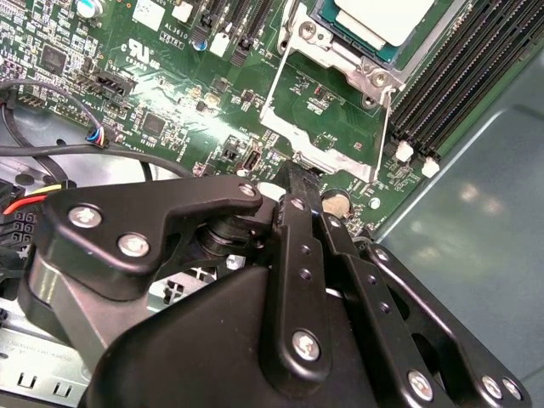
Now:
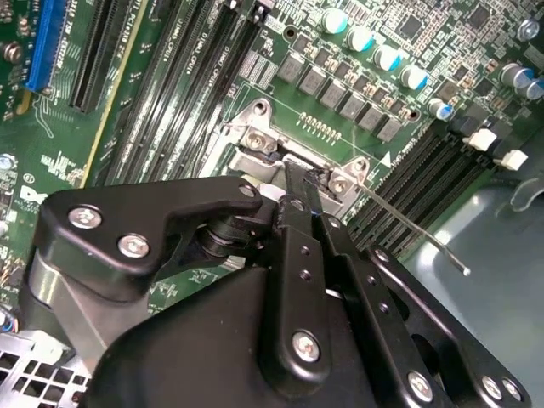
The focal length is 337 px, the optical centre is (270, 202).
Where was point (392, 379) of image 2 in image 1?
on the gripper
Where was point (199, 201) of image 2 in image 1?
on the gripper
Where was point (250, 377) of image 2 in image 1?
on the gripper
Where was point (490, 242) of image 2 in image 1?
out of view
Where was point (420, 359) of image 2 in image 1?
on the gripper
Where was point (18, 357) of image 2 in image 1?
hidden
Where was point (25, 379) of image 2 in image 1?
hidden
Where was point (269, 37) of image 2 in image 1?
out of view
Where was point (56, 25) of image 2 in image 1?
out of view
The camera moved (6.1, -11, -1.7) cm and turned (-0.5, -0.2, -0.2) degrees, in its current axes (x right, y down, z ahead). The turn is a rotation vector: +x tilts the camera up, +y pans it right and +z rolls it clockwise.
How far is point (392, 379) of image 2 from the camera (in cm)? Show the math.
Same point in image 1: it moves with the camera, so can't triangulate
Depth ≈ 6.5 cm
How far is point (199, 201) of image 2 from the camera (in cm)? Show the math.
Same point in image 1: it moves with the camera, so can't triangulate
Depth ≈ 9.4 cm
